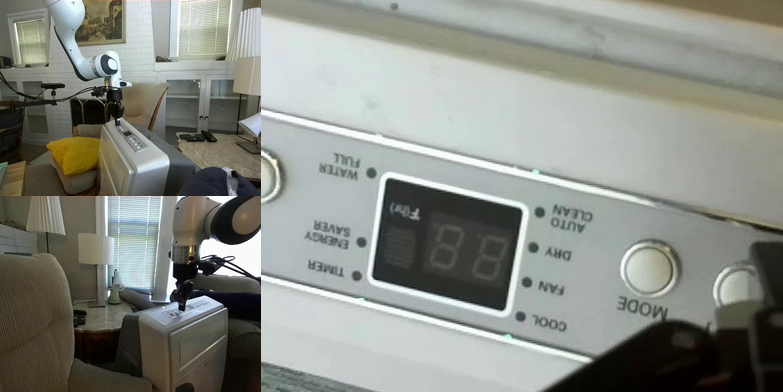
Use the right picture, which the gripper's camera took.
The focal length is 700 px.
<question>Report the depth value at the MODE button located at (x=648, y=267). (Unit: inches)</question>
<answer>7.3in</answer>
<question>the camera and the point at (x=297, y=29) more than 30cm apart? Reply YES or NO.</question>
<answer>NO</answer>
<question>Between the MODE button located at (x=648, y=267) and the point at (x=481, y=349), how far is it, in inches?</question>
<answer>2.1in</answer>
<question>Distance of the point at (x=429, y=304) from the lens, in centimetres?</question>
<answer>20.8cm</answer>
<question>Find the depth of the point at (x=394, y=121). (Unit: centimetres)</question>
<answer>20.3cm</answer>
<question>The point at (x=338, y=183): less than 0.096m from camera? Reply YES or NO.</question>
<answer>NO</answer>
